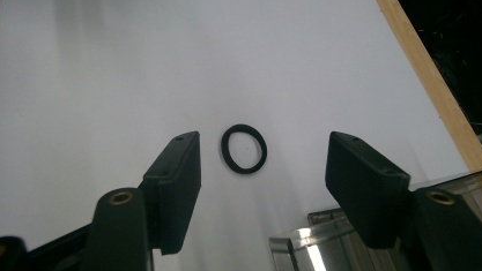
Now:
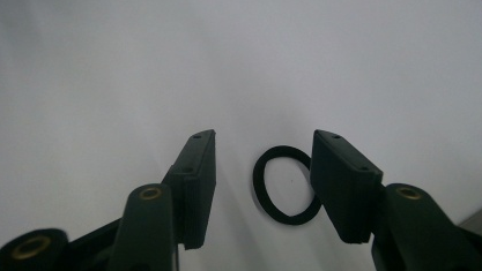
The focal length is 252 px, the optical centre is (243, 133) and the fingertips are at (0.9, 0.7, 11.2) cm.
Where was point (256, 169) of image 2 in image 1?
[223, 138]
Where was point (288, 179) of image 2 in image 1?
[244, 147]
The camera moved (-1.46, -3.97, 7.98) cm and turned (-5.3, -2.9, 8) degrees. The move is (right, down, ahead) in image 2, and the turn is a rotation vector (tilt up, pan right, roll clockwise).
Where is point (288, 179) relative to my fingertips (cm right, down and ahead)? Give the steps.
Match in image 1: (244, 147)
Lens distortion: small
Corrected for the turn = (244, 147) rotated by (5.3, 2.9, -8) degrees = (257, 123)
Disparity in y = 123 − 179 = -56 px
Pixels from centre = 123 − 133 = -10 px
Depth = (focal length × move down − pixels from centre × move ahead) / disparity = (252 × (-3.97) − (-10) × 7.98) / (-56) = (-1000.44 − (-79.8)) / (-56) = -920.64 / (-56) = 16.4 cm
Right of the camera = (x − centre x) × depth / focal length = (288 − 243) × 16.4 / 252 = 2.9 cm
Down from the camera = (y − centre y) × depth / focal length = (179 − 133) × 16.4 / 252 = 3.0 cm
From the fingertips = (right, down, depth) − fingertips = (2.9, 3.0, 16.4) − (0.9, 0.7, 11.2) = (2.0, 2.3, 5.2) cm
Would closing now pinch that exact spot? no
